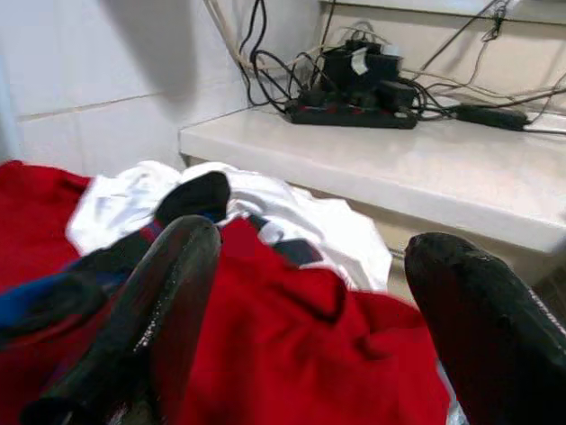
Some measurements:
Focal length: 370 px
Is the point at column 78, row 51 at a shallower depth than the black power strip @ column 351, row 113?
Yep
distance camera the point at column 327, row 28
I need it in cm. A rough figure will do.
88 centimetres
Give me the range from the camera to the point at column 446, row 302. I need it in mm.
79 millimetres
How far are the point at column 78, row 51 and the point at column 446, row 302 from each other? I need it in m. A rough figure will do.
0.40 metres
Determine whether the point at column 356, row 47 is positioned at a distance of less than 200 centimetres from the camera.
Yep
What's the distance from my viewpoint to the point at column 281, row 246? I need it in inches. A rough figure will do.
11 inches
